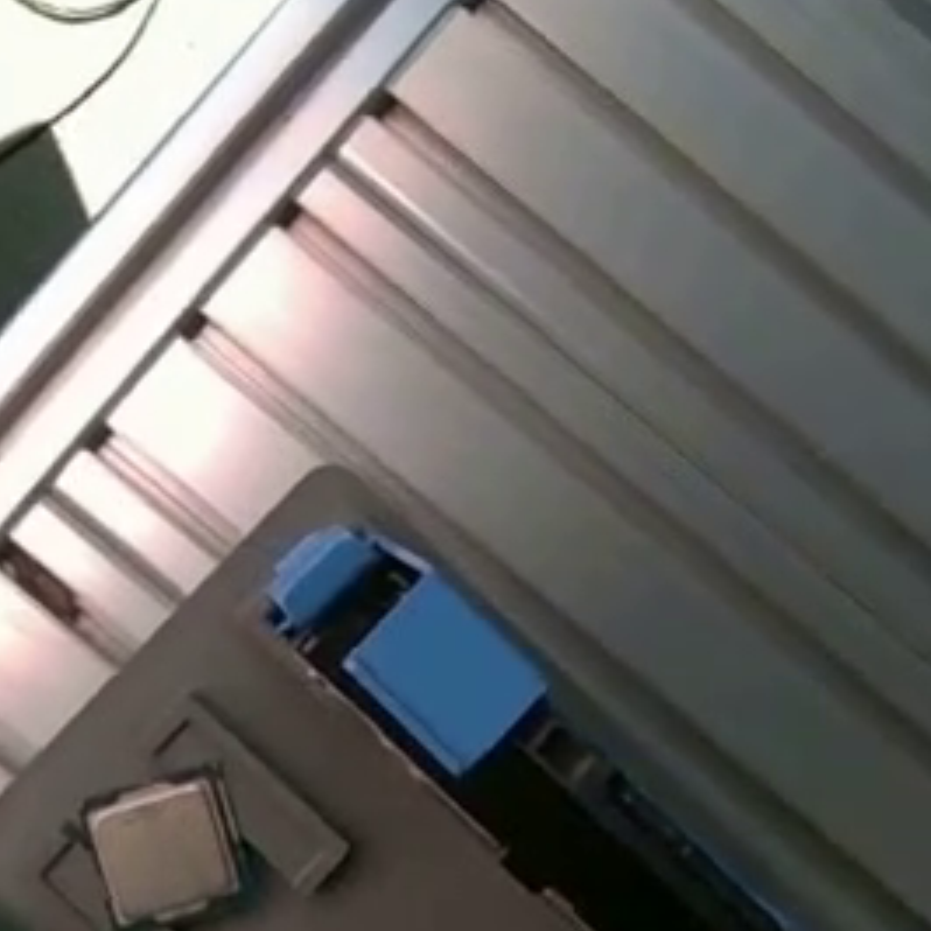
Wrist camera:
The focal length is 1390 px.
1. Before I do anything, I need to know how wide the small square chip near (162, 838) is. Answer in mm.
~35 mm
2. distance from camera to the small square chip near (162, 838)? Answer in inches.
~13.8 in
